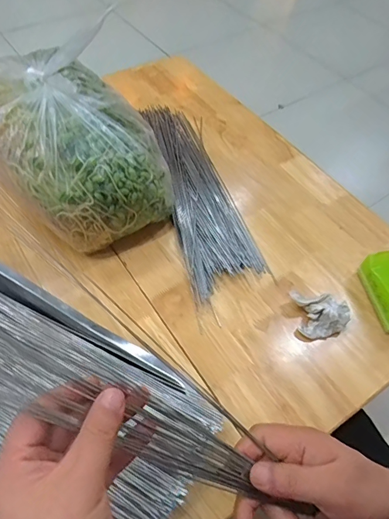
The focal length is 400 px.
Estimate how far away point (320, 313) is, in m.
0.503
